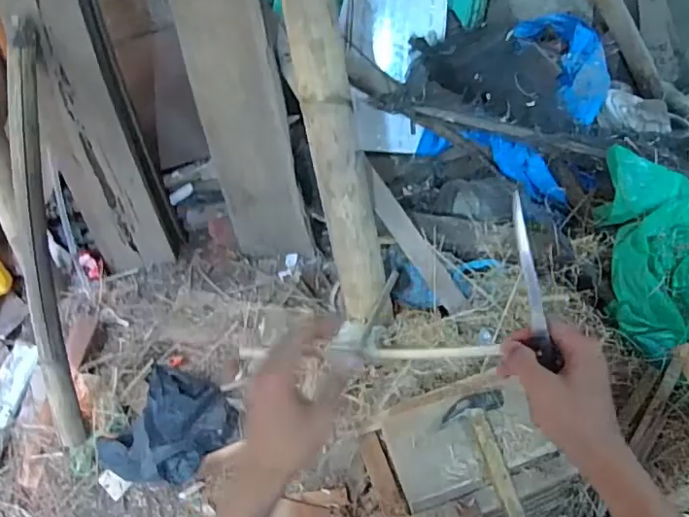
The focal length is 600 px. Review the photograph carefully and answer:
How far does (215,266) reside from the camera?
129.5cm

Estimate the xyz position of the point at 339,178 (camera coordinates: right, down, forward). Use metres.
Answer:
(-0.009, -0.128, 0.953)

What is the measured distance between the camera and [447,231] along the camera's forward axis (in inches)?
43.08

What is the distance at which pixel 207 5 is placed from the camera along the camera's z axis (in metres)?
0.965

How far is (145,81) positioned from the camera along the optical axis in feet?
4.846

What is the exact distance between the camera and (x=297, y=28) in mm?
859

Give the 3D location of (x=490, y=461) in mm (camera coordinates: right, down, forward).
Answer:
(170, 244, 673)

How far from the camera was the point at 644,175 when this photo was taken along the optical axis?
36.99 inches

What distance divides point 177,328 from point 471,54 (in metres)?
0.807

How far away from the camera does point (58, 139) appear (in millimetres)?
1192

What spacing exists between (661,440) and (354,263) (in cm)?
58.5

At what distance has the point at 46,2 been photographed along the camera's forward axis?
0.955 m

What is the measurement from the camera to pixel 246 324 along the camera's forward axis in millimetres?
1180

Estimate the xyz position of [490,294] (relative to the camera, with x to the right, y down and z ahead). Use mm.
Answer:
(248, 63, 1001)
